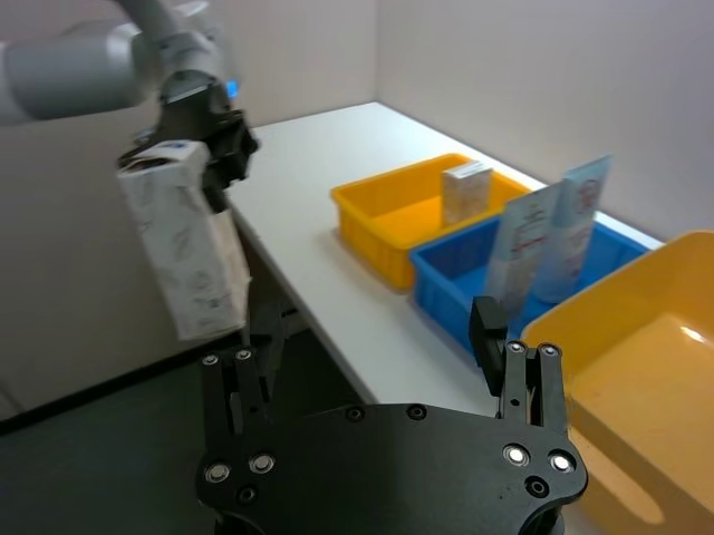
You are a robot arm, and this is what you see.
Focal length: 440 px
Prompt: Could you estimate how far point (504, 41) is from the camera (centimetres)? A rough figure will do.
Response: The depth is 70 centimetres.

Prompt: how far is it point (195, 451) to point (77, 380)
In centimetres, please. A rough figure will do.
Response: Looks like 42 centimetres.

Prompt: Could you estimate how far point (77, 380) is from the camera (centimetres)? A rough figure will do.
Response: Looks like 125 centimetres.

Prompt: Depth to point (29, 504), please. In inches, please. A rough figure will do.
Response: 42 inches from the camera.

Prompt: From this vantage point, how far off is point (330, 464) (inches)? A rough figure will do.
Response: The depth is 4 inches.

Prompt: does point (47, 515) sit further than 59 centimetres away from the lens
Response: Yes.

